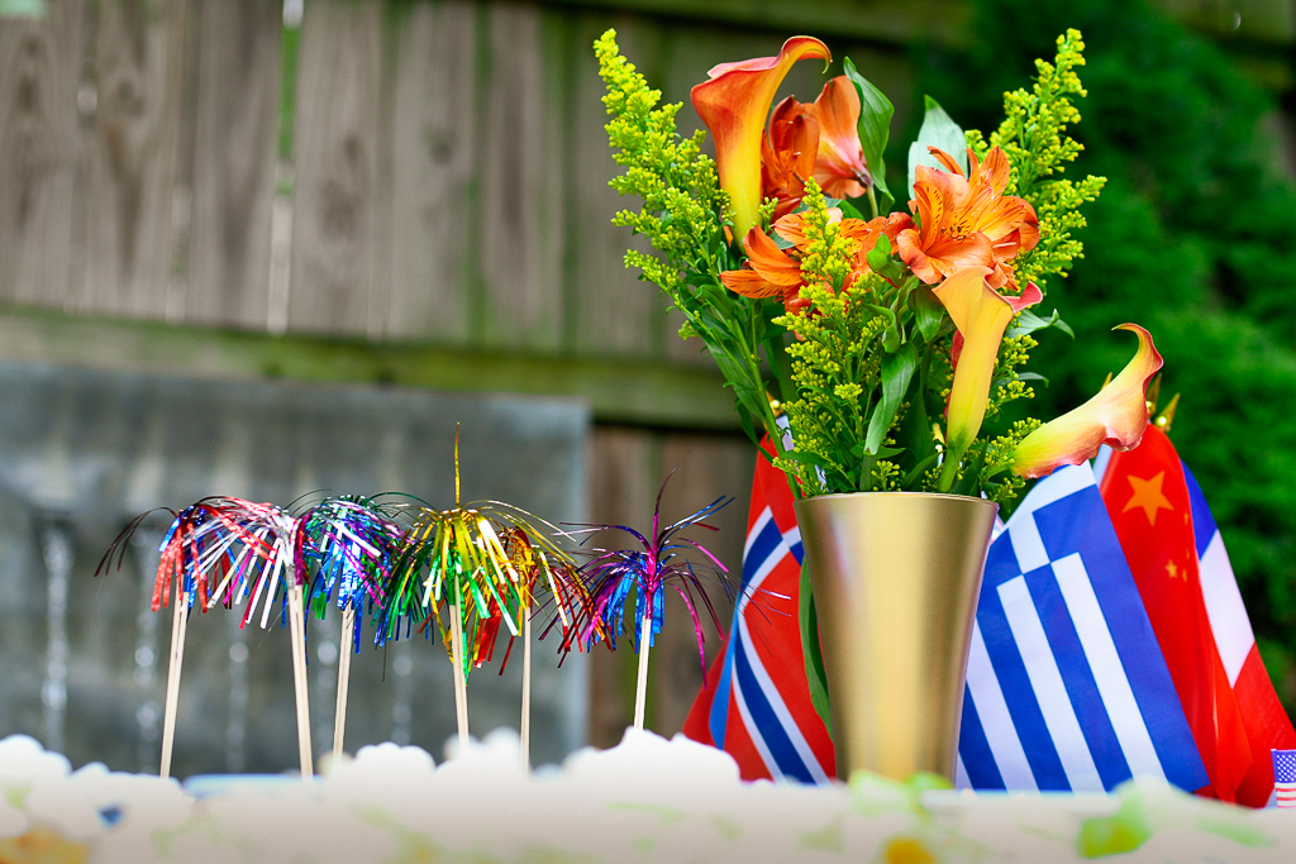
From this photo, how wide is the wooden skewer stick near (301, 676)?
0.4cm
Between the gold vase near (895, 623) and the flower bouquet near (875, 325), which object is physically bigger?
A. the gold vase
B. the flower bouquet
B
